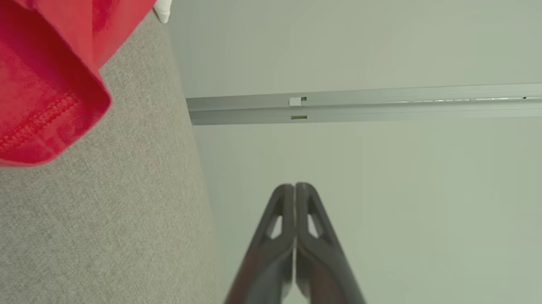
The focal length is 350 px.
> Which of the spot at pixel (x=516, y=164) or the spot at pixel (x=428, y=273) is the shorter distance from the camera?
the spot at pixel (x=516, y=164)
> Which of the spot at pixel (x=130, y=217) and the spot at pixel (x=252, y=10) is the camera farther from?
the spot at pixel (x=252, y=10)
> How far away does the spot at pixel (x=355, y=141) sit from the point where this was shot in millimeters? Roughly is fine.
769 millimeters
> The spot at pixel (x=529, y=134) — depth in millimeters? Roughly is fine.
713 millimeters
